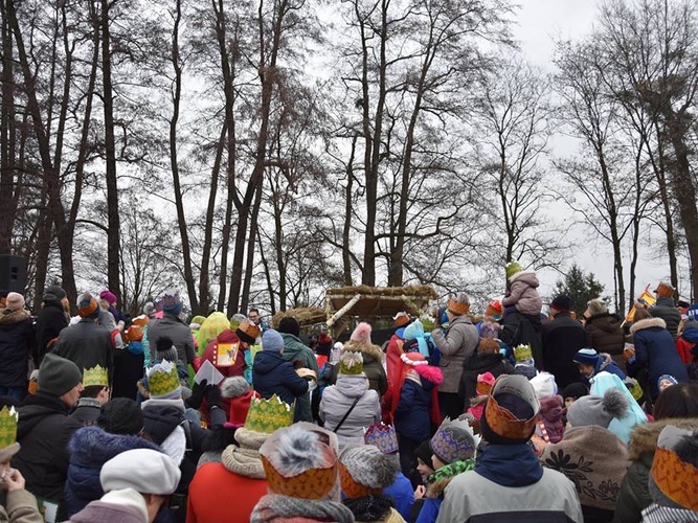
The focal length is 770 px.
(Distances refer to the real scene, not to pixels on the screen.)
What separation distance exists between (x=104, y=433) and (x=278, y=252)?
26515 millimetres

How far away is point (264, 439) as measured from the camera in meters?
3.95

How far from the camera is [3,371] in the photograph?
9.42 metres

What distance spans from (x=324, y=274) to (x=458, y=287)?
5236 mm

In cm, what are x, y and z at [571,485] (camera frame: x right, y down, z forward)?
(98, 98, 340)

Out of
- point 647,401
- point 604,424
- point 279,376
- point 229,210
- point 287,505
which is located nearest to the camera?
point 287,505

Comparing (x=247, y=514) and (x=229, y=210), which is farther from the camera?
(x=229, y=210)

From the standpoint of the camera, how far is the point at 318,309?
1999 cm

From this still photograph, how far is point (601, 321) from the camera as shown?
9716 millimetres

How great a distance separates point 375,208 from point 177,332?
2041 cm

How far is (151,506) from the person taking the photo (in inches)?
120

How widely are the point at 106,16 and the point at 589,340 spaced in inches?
667

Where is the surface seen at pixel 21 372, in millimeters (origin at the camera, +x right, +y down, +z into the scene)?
(-4045, 1376, 9459)

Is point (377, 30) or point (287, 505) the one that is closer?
point (287, 505)

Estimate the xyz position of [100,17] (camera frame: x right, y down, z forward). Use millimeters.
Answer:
(-6834, -6732, 21144)

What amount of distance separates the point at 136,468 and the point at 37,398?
196 cm

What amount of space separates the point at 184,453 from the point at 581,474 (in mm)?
2556

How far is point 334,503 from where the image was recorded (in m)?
2.81

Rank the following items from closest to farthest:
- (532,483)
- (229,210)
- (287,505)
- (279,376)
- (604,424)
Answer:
(287,505)
(532,483)
(604,424)
(279,376)
(229,210)

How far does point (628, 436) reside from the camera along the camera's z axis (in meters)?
4.66

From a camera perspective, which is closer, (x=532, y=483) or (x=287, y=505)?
(x=287, y=505)

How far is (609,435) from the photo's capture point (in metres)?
4.09

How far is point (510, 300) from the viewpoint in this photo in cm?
966
